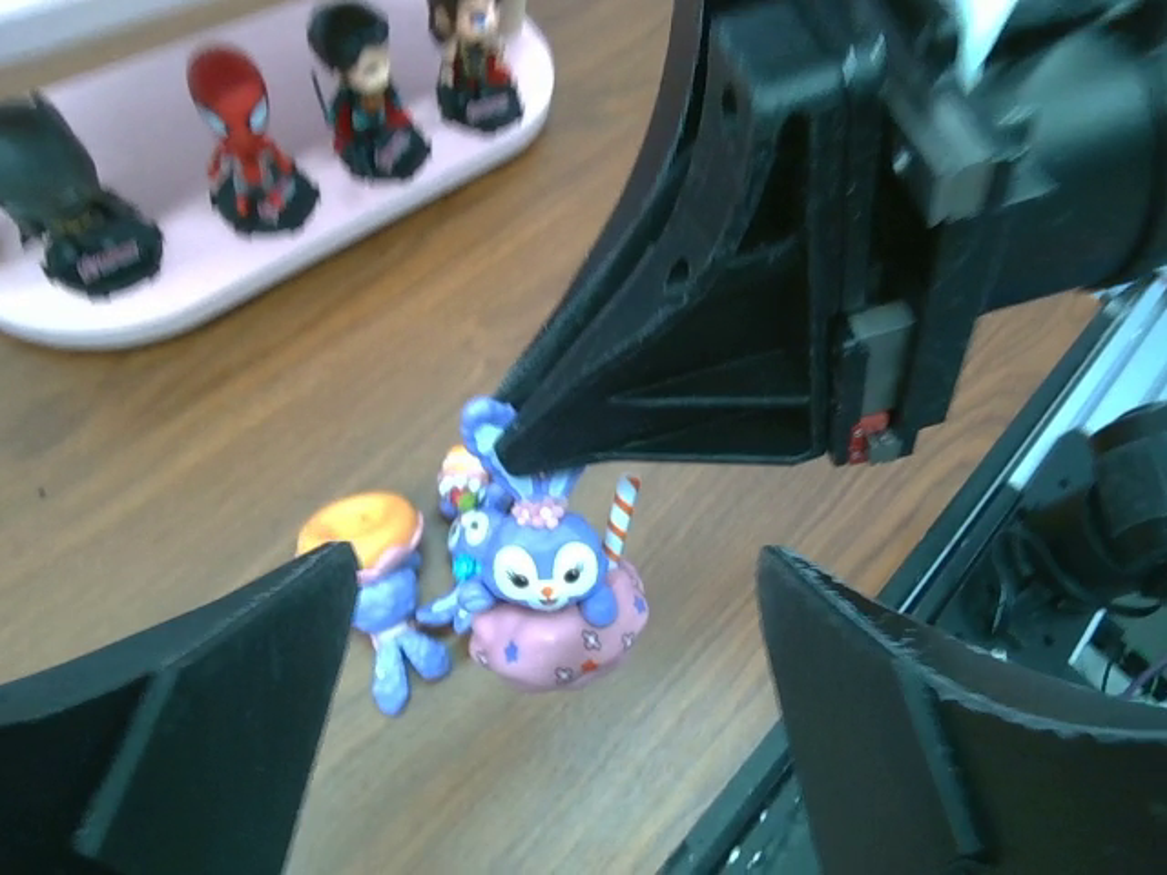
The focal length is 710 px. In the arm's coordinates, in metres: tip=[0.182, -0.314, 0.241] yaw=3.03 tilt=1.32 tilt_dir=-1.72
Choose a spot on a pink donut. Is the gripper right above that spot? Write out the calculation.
Pink donut: pixel (562, 648)
Going straight down, the gripper lands at: (531, 627)
Gap right in the image ≈ 0.009 m
Gap up in the image ≈ -0.005 m
Image right, in the arm's axes = (cos(yaw), sin(yaw)) = (cos(3.03), sin(3.03)) = (-0.994, 0.111)
Image up, in the arm's axes = (-sin(yaw), cos(yaw)) = (-0.111, -0.994)
Move = gap right * image right + gap up * image up = 0.009 * (-0.994, 0.111) + (-0.005) * (-0.111, -0.994) = (-0.008, 0.006) m
New position = tip + move = (0.182, -0.314) + (-0.008, 0.006) = (0.174, -0.308) m
Distance to move = sqrt((-0.008)^2 + 0.006^2) = 0.010 m
Lined up (within 0.02 m)? 0.010 < 0.02, so yes
